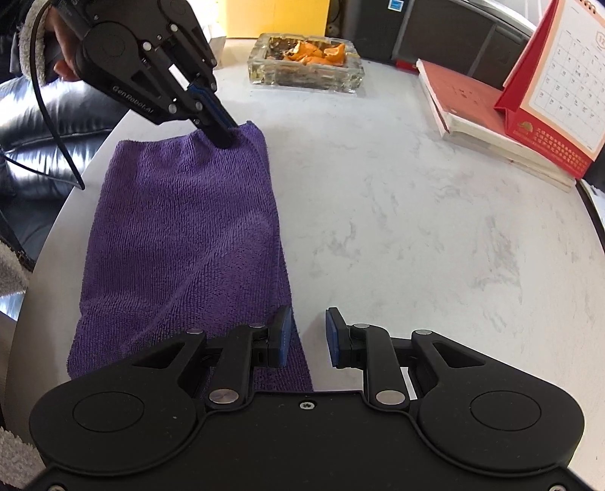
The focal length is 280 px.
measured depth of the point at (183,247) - 18.1 centimeters.
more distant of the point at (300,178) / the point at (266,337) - The point at (300,178).
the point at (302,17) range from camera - 35.6 centimeters.
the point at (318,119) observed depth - 27.6 centimeters.
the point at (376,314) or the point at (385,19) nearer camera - The point at (376,314).
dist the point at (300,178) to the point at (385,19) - 31.8 centimeters.
